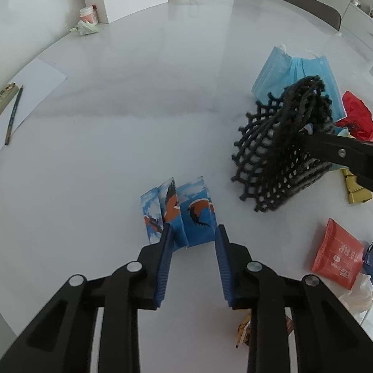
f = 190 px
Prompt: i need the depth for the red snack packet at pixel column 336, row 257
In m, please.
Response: 0.137 meters

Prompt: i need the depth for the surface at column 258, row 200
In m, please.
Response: 0.160 meters

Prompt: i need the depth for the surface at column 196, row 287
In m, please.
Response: 0.144 meters

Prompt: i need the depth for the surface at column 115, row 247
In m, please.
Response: 0.153 meters

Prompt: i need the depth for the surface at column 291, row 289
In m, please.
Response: 0.062 meters

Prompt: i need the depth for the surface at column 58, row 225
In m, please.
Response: 0.156 meters

